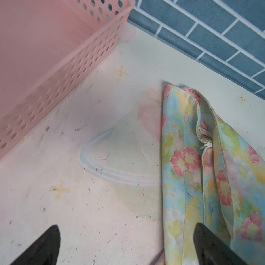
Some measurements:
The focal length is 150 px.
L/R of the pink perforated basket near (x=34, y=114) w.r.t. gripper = Left.
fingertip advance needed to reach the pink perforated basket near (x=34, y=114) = 4.7 in.
